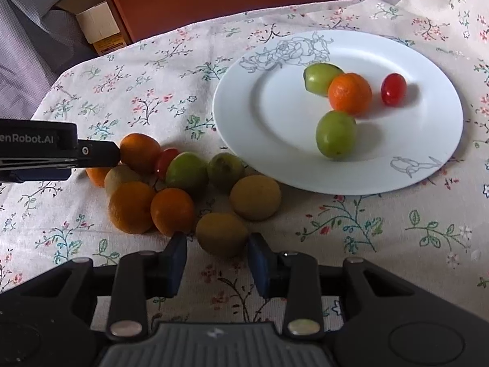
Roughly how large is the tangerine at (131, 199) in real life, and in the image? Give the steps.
Actual span ≈ 3.3 cm
Edge pixels: (129, 233), (133, 181)
Apparent span = sqrt((133 - 129)^2 + (233 - 181)^2) = 52 px
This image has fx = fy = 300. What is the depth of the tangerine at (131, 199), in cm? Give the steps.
Depth = focal length * actual span / apparent span = 300 * 3.3 / 52 = 19.0 cm
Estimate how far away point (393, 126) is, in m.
0.19
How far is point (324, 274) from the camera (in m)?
0.09
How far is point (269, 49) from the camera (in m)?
0.28
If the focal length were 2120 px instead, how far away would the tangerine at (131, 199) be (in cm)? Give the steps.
Depth = focal length * actual span / apparent span = 2120 * 3.3 / 52 = 134.5 cm
